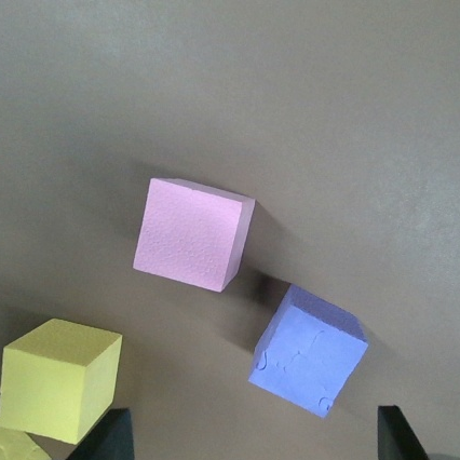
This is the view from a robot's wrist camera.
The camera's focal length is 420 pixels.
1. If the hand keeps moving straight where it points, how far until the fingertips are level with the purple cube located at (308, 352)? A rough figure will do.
Around 112 millimeters to go.
